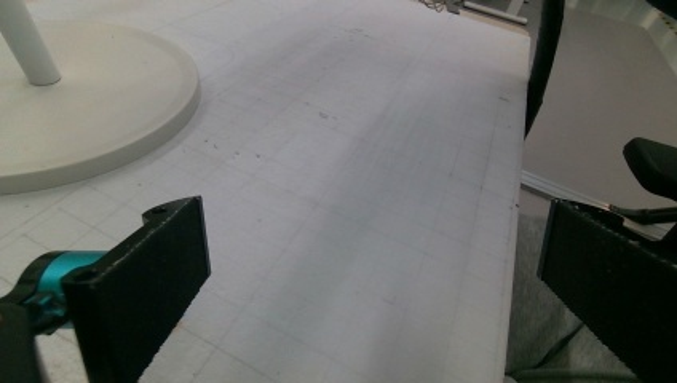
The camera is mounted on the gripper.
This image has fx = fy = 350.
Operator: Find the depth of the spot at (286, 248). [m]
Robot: ~0.193 m
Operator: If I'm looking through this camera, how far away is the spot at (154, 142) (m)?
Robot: ~0.230 m
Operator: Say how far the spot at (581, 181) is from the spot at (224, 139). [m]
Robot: ~1.394 m
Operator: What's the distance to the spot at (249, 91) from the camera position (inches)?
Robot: ~11.7 in
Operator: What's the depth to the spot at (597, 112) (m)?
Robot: ~1.670 m
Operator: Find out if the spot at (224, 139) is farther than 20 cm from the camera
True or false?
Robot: true
